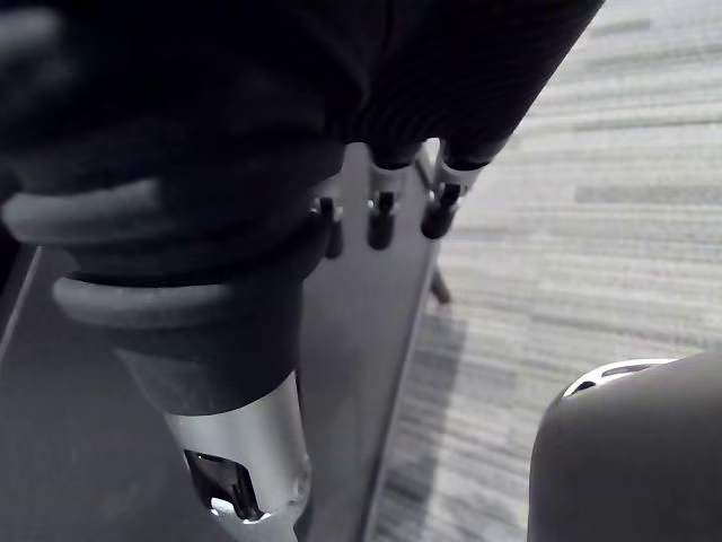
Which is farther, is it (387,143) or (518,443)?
(518,443)

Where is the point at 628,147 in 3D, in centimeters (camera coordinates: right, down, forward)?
(46.1, -22.9, 56.2)

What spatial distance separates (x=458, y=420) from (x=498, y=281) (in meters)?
0.247

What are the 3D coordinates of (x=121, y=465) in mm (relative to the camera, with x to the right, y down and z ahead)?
(-72, 57, 107)

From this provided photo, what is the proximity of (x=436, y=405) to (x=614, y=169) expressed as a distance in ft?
1.624

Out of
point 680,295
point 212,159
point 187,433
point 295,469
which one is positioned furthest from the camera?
point 680,295

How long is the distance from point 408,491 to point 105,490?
58.2 centimetres

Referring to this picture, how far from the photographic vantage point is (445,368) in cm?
60.5

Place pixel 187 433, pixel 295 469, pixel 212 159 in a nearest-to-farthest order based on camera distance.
pixel 212 159, pixel 187 433, pixel 295 469

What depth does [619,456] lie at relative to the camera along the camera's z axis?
0.538ft

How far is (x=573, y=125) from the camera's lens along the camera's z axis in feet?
2.020

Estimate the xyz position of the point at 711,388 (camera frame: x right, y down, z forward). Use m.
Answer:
(0.167, 0.048, 0.155)

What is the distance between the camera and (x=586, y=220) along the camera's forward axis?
22.08 inches

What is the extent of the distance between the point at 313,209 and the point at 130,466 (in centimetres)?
10.4

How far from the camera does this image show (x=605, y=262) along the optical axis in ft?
1.743

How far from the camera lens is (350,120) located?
2.35 inches

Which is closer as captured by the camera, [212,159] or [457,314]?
[212,159]

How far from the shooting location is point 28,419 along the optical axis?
3.36 inches

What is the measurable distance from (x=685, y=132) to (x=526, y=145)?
0.231 m

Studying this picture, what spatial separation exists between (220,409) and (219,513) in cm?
4.2

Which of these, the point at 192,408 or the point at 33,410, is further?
the point at 33,410

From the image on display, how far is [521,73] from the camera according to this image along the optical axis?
7.3 centimetres

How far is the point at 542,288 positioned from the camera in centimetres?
56.4
